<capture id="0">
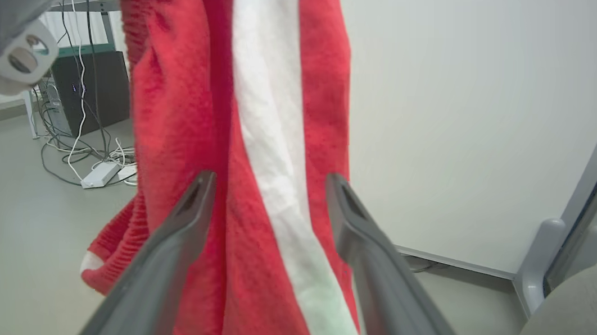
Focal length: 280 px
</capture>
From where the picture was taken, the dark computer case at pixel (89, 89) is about 137.6 centimetres away.
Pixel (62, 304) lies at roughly 58.9 centimetres from the camera.
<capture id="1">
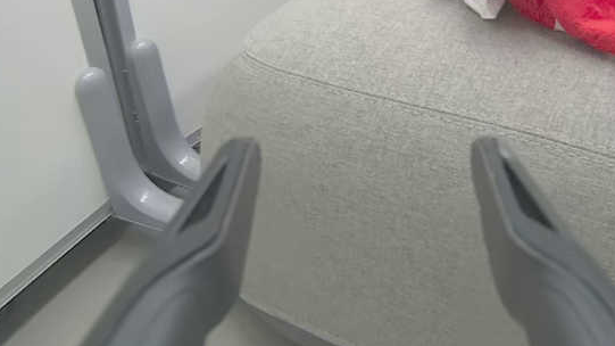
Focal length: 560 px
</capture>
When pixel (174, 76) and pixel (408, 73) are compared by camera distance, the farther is pixel (174, 76).
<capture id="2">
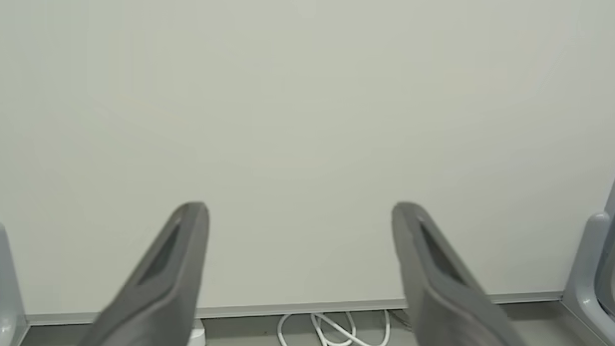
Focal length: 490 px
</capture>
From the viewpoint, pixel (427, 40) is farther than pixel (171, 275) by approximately 57.9 centimetres.
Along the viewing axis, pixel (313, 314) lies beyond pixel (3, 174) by 23.1 centimetres.
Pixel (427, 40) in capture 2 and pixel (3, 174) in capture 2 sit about 60.1 centimetres from each other.
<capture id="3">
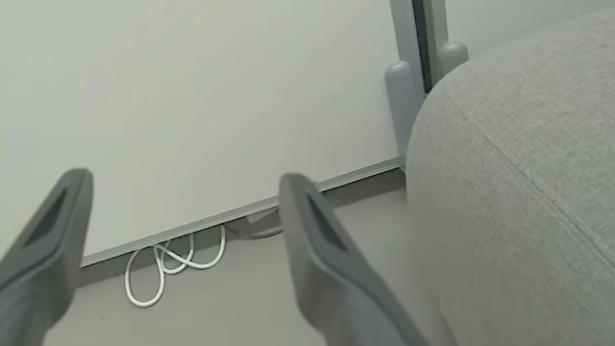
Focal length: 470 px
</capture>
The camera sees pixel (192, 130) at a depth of 70.6 centimetres.
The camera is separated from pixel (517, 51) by 44.9 centimetres.
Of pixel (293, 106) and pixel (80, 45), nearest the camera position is pixel (80, 45).
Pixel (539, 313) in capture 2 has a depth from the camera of 94.4 centimetres.
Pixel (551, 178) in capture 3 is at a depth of 32.6 centimetres.
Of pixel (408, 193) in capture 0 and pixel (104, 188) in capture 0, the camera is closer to pixel (408, 193) in capture 0.
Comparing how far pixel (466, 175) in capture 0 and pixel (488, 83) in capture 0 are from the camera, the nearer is pixel (488, 83) in capture 0.
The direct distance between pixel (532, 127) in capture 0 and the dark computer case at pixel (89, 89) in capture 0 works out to 182.3 centimetres.
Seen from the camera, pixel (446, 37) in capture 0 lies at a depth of 51.7 centimetres.
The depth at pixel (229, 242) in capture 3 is 86.7 centimetres.
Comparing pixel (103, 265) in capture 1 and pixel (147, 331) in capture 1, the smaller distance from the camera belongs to pixel (147, 331) in capture 1.
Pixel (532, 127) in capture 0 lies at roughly 53.3 centimetres from the camera.
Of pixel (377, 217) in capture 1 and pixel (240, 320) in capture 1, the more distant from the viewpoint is pixel (240, 320) in capture 1.
